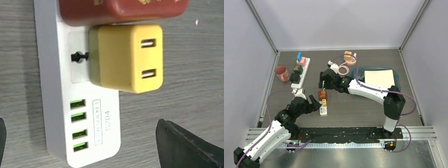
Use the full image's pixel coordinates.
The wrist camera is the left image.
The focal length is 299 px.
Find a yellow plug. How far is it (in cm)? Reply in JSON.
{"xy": [127, 57], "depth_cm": 17.2}
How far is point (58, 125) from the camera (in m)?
0.21
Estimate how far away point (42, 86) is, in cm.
21.8
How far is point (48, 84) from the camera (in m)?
0.21
